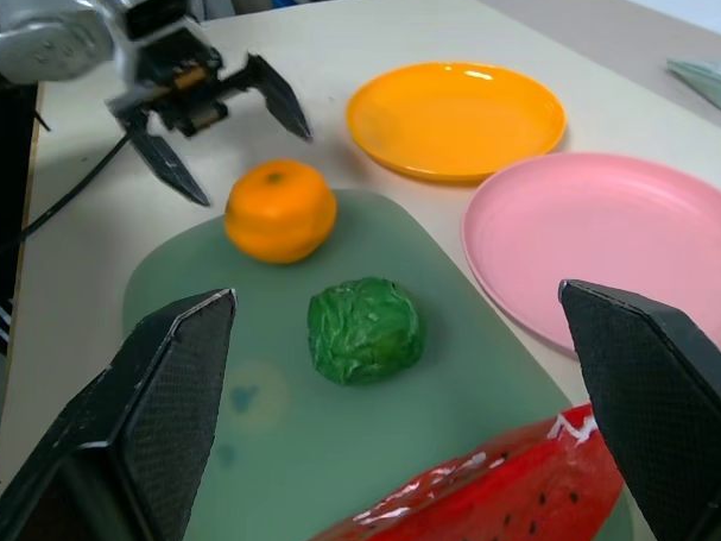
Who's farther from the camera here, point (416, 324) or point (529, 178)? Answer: Point (529, 178).
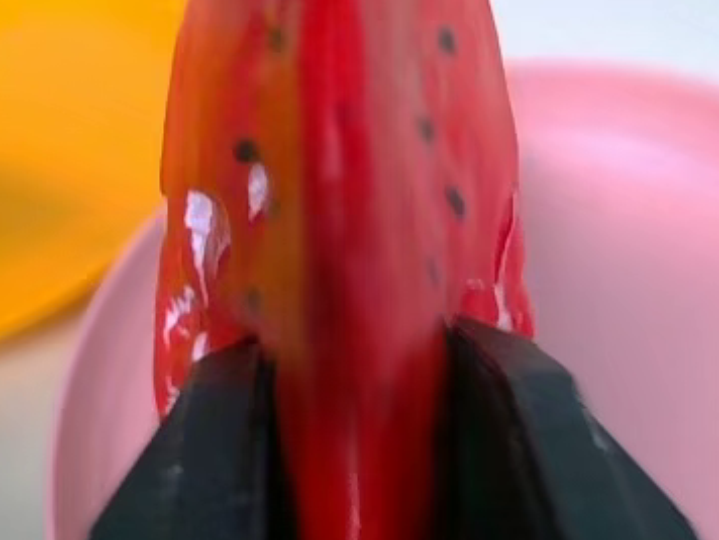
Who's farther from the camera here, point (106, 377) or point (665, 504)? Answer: Point (106, 377).
